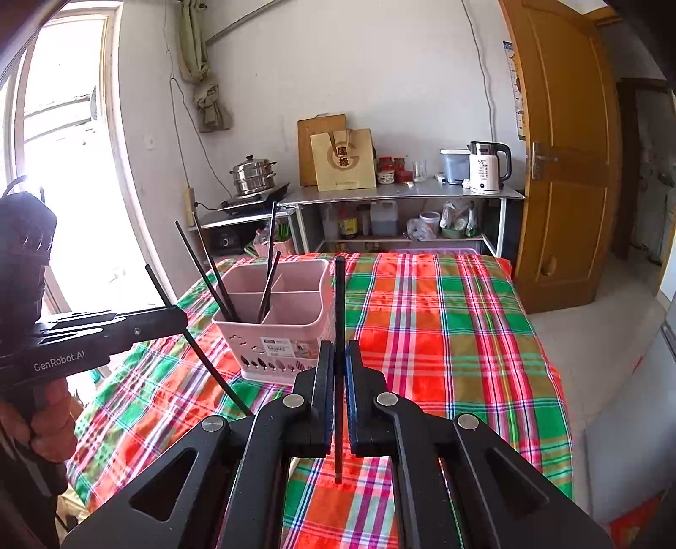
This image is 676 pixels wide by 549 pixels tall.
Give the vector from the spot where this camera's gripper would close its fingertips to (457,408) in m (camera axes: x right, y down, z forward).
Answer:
(0.141, 0.109, 0.126)

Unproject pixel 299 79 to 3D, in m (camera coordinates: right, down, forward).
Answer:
(-0.224, -1.257, 1.225)

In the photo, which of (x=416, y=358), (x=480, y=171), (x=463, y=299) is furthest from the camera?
(x=480, y=171)

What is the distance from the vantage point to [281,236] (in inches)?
52.89

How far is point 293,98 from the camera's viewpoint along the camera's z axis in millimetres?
1303

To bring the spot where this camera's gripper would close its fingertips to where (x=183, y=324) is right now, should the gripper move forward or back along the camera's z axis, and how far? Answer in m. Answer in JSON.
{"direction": "forward", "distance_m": 0.023}

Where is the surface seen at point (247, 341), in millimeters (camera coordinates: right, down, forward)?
(-111, 73, 306)

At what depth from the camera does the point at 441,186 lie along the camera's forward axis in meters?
1.159

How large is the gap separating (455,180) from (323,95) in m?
0.920

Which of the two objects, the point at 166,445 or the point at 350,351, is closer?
the point at 350,351

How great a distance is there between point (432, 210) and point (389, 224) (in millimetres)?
292

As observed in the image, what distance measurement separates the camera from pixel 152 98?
0.903m

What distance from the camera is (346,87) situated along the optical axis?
121.2 centimetres

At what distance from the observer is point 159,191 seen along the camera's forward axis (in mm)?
1141

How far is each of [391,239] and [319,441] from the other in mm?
1486

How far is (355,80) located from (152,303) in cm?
191.1

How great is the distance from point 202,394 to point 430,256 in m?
0.546

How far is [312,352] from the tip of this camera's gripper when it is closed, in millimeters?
173

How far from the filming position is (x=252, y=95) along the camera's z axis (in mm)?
1315

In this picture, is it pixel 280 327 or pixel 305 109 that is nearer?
pixel 280 327

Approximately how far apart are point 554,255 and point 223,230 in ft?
6.420

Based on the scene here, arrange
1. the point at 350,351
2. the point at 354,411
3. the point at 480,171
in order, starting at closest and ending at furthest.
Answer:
the point at 354,411, the point at 350,351, the point at 480,171

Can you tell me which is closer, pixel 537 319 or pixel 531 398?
pixel 531 398

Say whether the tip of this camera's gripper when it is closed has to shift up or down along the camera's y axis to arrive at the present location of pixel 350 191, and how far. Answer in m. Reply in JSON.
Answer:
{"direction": "up", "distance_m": 0.506}

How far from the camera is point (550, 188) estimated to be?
33.98 inches

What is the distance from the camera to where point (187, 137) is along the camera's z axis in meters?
1.238

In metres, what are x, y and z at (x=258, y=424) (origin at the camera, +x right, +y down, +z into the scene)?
(-0.023, 0.041, 0.066)
